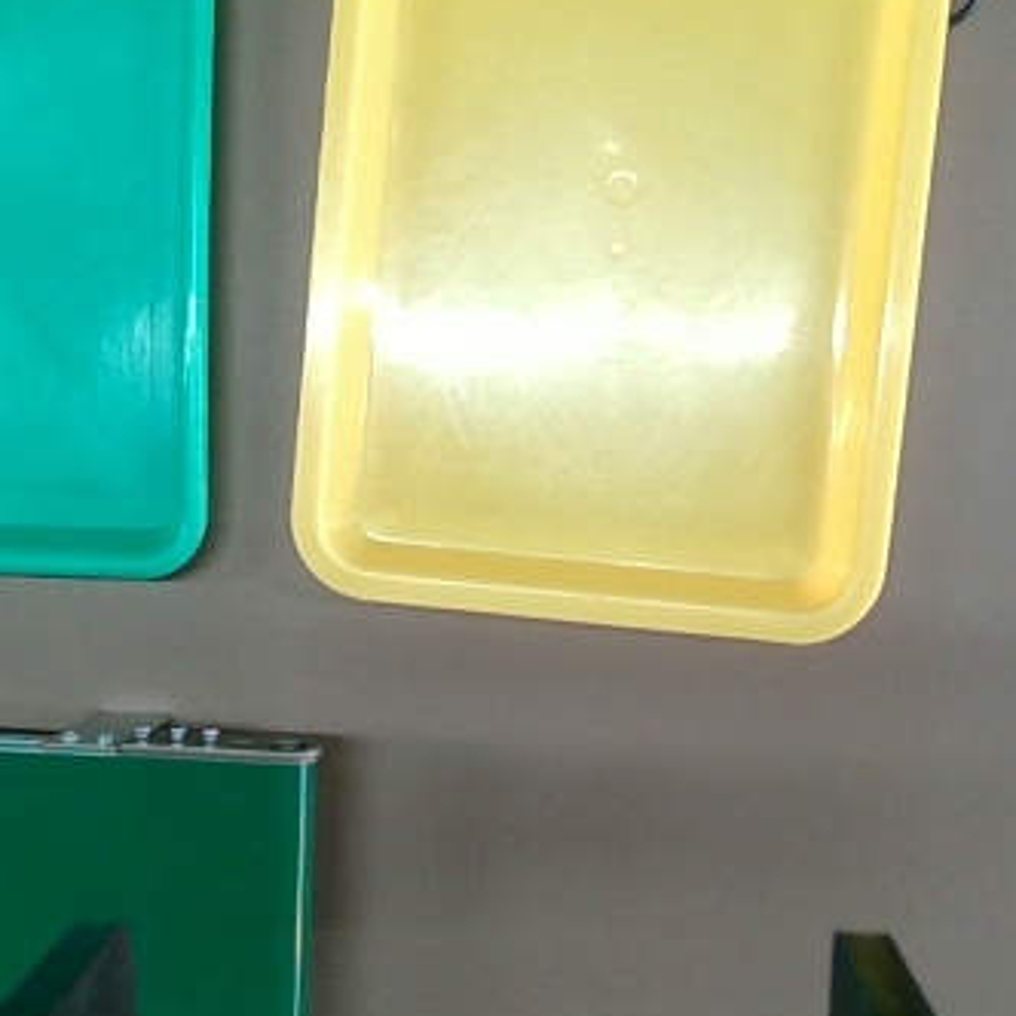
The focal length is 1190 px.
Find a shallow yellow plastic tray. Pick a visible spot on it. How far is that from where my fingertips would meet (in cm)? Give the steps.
Where the fingertips would meet: at (492, 960), depth ≈ 16.4 cm
Shallow yellow plastic tray: at (635, 93), depth ≈ 53.8 cm
Ahead = object depth − fingertip depth = 53.8 − 16.4 = 37.4 cm
Right of the fingertips ≈ 4.0 cm
Down from the fingertips ≈ -25.8 cm
Distance = √(ahead² + right² + down²) = √(37.4² + 4.0² + (-25.8)²) = 45.6 cm
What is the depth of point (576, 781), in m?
0.560
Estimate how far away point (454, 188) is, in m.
0.542
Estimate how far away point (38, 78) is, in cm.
54.2
